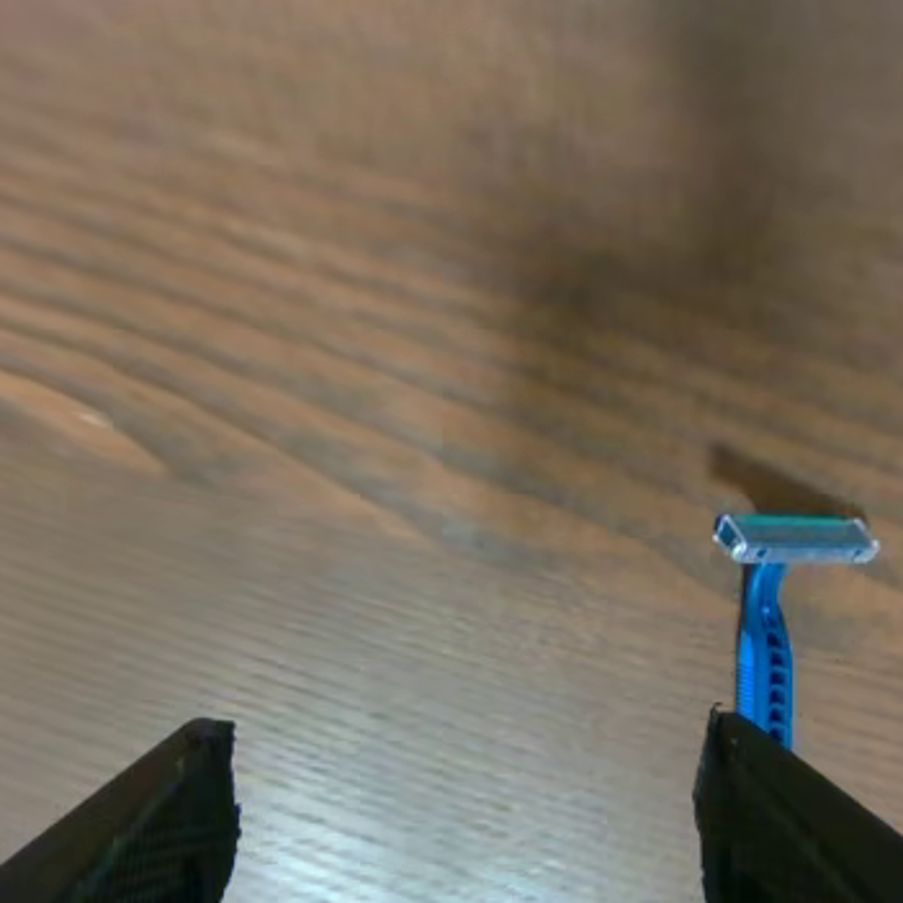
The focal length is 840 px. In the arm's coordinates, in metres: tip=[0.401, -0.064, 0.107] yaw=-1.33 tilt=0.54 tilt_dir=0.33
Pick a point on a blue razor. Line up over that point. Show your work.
Blue razor: at (770, 541)
Spot straight below the gripper: (468, 636)
Gap right in the image ≈ 0.070 m
Gap up in the image ≈ 0.025 m
Image right, in the arm's axes = (cos(yaw), sin(yaw)) = (cos(-1.33), sin(-1.33)) = (0.238, -0.971)
Image up, in the arm's axes = (-sin(yaw), cos(yaw)) = (0.971, 0.238)
Move = gap right × image right + gap up × image up = 0.070 × (0.238, -0.971) + 0.025 × (0.971, 0.238) = (0.041, -0.062) m
Target = tip + move = (0.401, -0.064) + (0.041, -0.062) = (0.442, -0.126) m
Distance to move = √(0.041² + (-0.062)²) = 0.074 m
Already lined up (within 0.02 m)? 0.074 ≥ 0.02, so no
